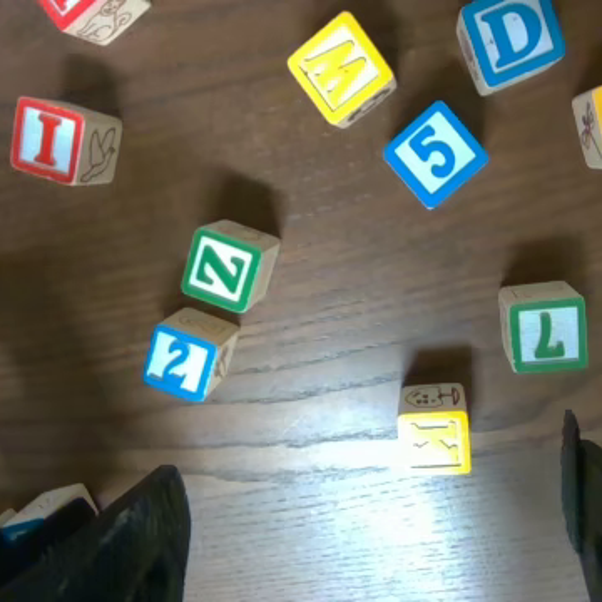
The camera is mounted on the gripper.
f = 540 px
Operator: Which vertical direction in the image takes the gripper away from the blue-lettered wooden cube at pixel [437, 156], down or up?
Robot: down
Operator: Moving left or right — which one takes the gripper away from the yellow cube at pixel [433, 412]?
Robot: left
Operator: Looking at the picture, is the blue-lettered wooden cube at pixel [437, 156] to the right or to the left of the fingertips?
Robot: right
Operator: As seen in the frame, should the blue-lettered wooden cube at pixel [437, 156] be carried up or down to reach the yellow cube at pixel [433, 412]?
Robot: down
